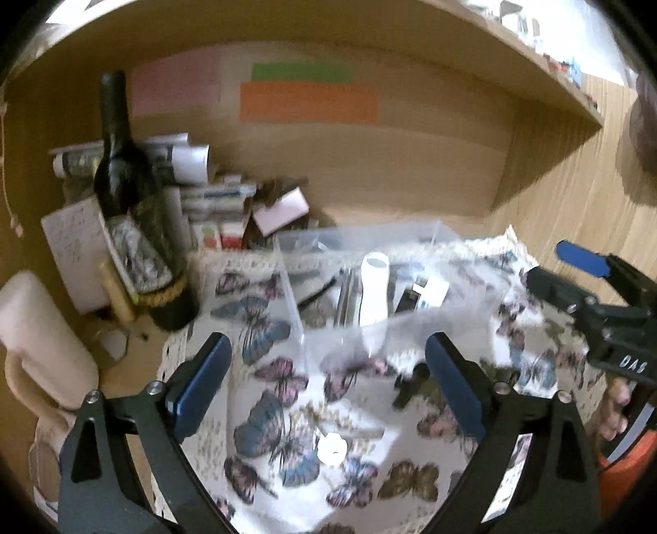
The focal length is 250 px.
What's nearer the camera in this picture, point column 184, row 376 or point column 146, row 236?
point column 184, row 376
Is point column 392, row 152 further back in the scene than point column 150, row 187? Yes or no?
yes
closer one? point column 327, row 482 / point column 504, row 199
point column 327, row 482
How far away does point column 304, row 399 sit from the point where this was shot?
21.1cm
